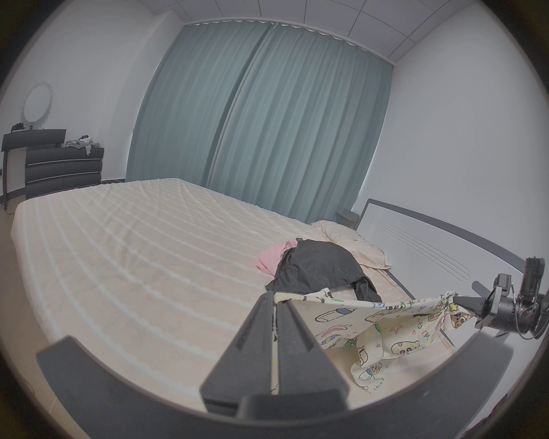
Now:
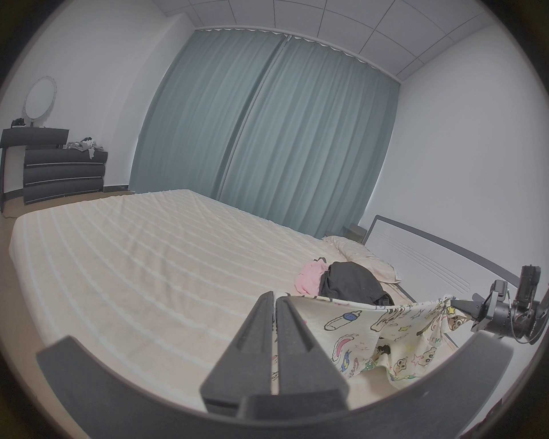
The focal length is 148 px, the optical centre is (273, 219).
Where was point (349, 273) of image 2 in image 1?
[320, 252]
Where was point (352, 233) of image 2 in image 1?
[345, 219]
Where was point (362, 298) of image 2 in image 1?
[333, 279]
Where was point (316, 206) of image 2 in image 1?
[306, 191]
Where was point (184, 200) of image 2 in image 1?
[169, 186]
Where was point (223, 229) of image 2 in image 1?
[199, 209]
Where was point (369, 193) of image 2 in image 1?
[362, 178]
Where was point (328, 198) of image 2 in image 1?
[318, 183]
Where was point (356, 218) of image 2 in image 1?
[349, 203]
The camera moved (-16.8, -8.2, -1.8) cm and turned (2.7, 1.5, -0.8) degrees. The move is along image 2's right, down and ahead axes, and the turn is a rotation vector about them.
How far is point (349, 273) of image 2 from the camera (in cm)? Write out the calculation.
In image 1: (320, 252)
Lens distortion: too large to triangulate
Depth ≈ 59.1 cm
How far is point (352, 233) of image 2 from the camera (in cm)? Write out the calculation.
In image 1: (345, 219)
Lens distortion: too large to triangulate
Depth ≈ 160.5 cm
